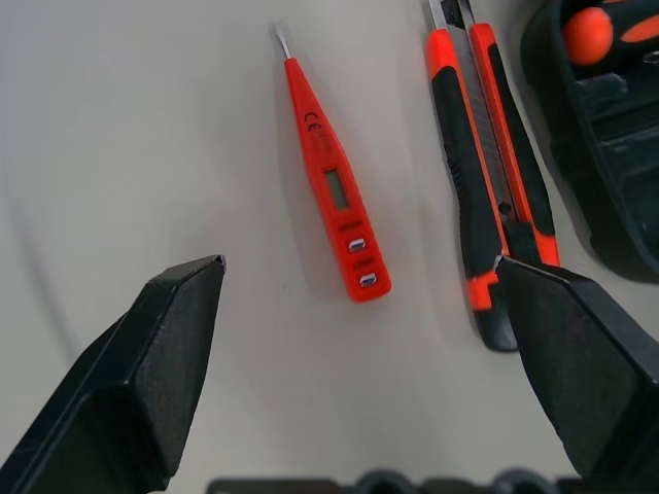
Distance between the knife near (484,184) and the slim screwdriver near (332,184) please About 0.062m.
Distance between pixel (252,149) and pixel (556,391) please About 0.137m.
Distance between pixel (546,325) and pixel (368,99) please About 0.127m.
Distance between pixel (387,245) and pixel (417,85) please About 0.073m.
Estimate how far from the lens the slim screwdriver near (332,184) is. About 0.162m.
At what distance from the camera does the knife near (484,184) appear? About 0.164m.
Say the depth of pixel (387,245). About 0.172m.
